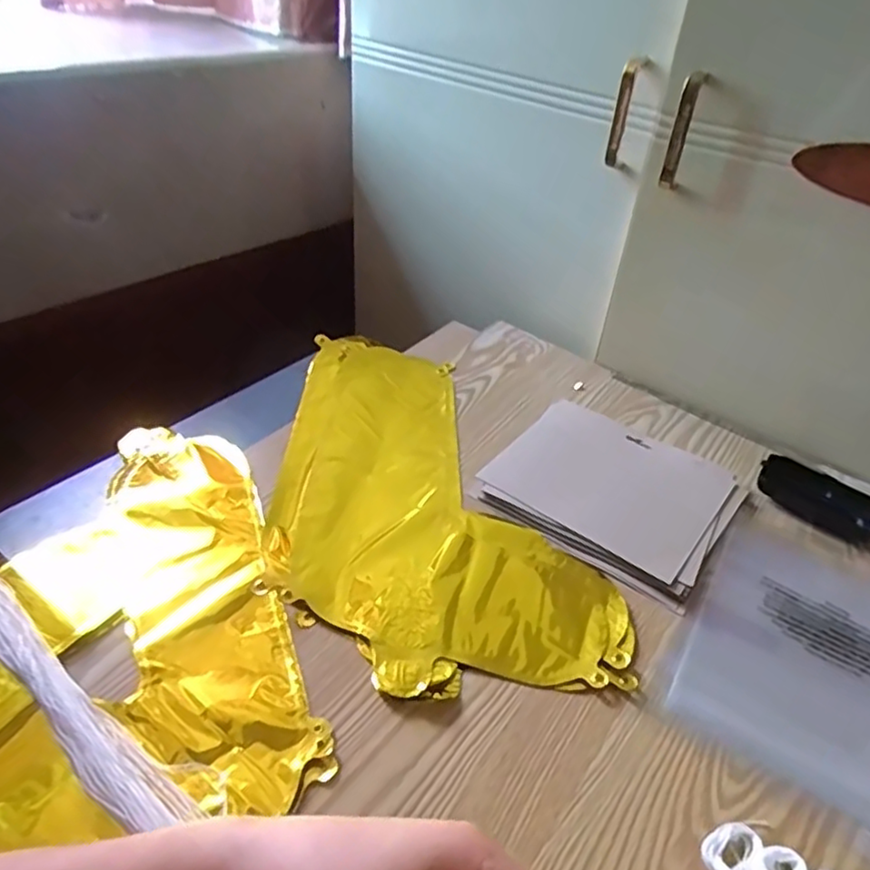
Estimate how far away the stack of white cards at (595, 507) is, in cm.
61.0
